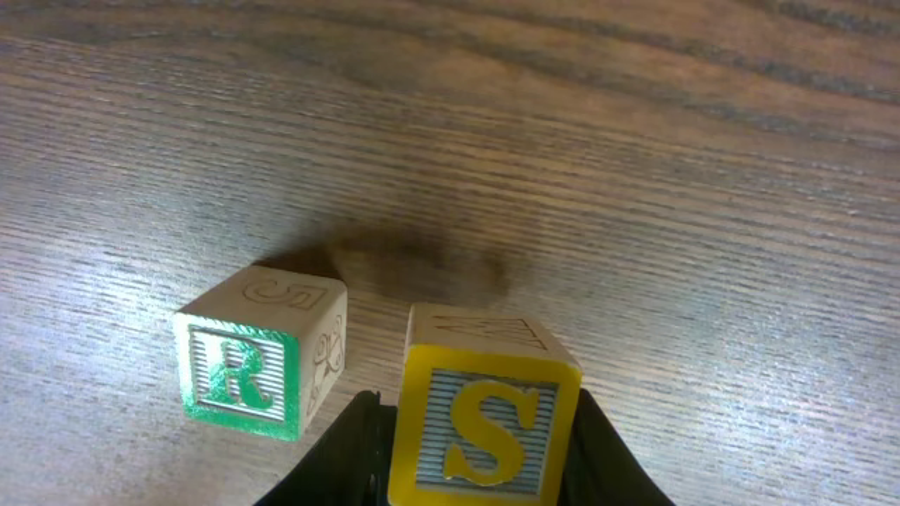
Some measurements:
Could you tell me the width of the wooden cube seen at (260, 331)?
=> 4.3 cm
